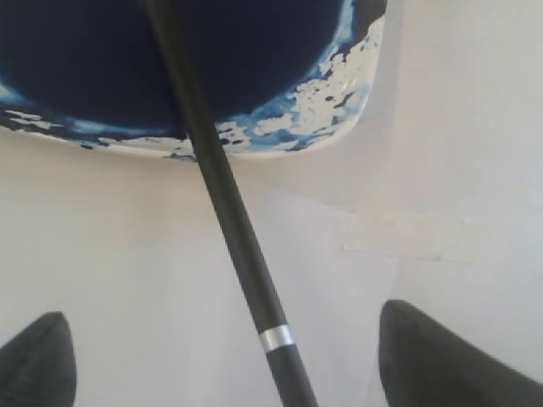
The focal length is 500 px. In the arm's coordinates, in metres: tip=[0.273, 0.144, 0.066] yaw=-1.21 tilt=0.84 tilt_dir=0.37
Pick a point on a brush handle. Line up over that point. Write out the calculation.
Brush handle: pixel (288, 370)
Going straight down, the gripper lands at: (216, 392)
Offset right in the picture: about 0.019 m
Offset up in the picture: about 0.000 m
Picture right, in the arm's axes = (cos(yaw), sin(yaw)) = (cos(-1.21), sin(-1.21)) = (0.353, -0.936)
Picture up, in the arm's axes = (-sin(yaw), cos(yaw)) = (0.936, 0.353)
Move = offset right * picture right + offset up * picture up = 0.019 * (0.353, -0.936) + 0.000 * (0.936, 0.353) = (0.007, -0.018) m
New position = tip + move = (0.273, 0.144) + (0.007, -0.018) = (0.280, 0.126) m
Distance to move = sqrt(0.007^2 + (-0.018)^2) = 0.019 m
Lined up before moving (within 0.02 m)? 0.019 < 0.02, so yes
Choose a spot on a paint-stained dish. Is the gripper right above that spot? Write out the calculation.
Paint-stained dish: pixel (59, 63)
Going straight down, the gripper lands at: (216, 392)
Offset right in the picture: about -0.076 m
Offset up in the picture: about 0.147 m
Picture right, in the arm's axes = (cos(yaw), sin(yaw)) = (cos(-1.21), sin(-1.21)) = (0.353, -0.936)
Picture up, in the arm's axes = (-sin(yaw), cos(yaw)) = (0.936, 0.353)
Move = offset right * picture right + offset up * picture up = -0.076 * (0.353, -0.936) + 0.147 * (0.936, 0.353) = (0.111, 0.123) m
New position = tip + move = (0.273, 0.144) + (0.111, 0.123) = (0.384, 0.267) m
Distance to move = sqrt(0.111^2 + 0.123^2) = 0.166 m
Lined up (within 0.02 m)? 0.166 >= 0.02, so no
